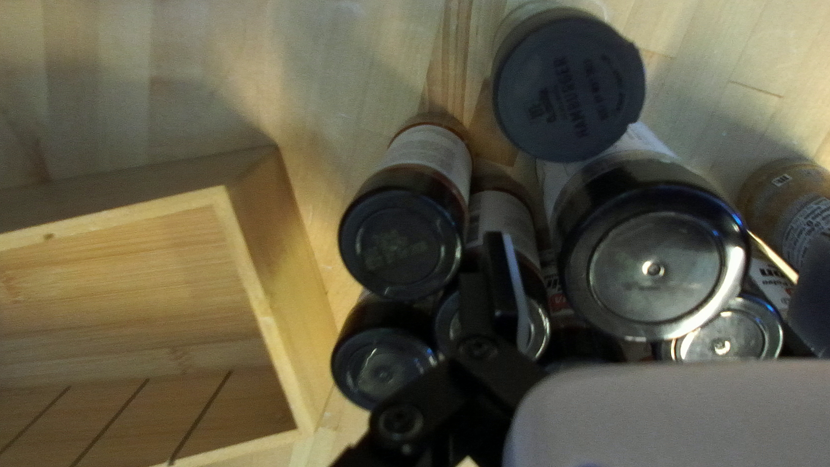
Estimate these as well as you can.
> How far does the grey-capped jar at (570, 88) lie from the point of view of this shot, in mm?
It's 146 mm away.
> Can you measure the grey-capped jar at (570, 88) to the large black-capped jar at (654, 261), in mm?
I'd say 55 mm.
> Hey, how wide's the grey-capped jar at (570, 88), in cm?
I'd say 4.1 cm.
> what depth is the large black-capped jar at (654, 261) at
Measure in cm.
Depth: 14.8 cm.
